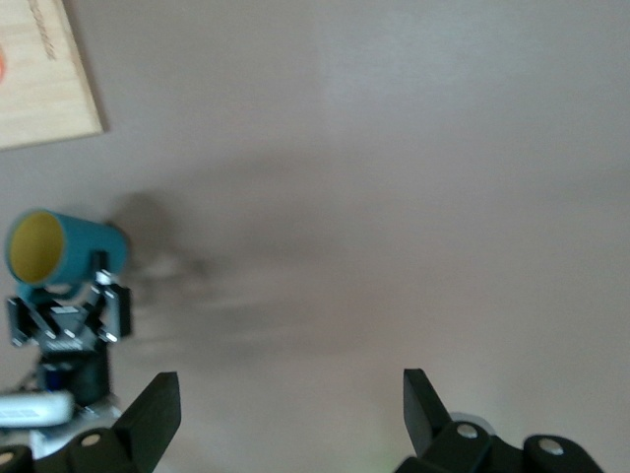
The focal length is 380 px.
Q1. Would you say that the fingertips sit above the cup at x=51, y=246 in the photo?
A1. No.

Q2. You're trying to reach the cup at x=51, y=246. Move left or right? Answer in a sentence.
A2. To reach the cup at x=51, y=246, the hand has to go left.

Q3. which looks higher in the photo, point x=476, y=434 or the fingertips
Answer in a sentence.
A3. In the photo, the fingertips appear higher than point x=476, y=434.

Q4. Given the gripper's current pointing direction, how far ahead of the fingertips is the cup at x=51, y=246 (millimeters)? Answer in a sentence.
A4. The forward offset of the cup at x=51, y=246 from the gripper's fingertips along the tool axis is 257 millimeters.

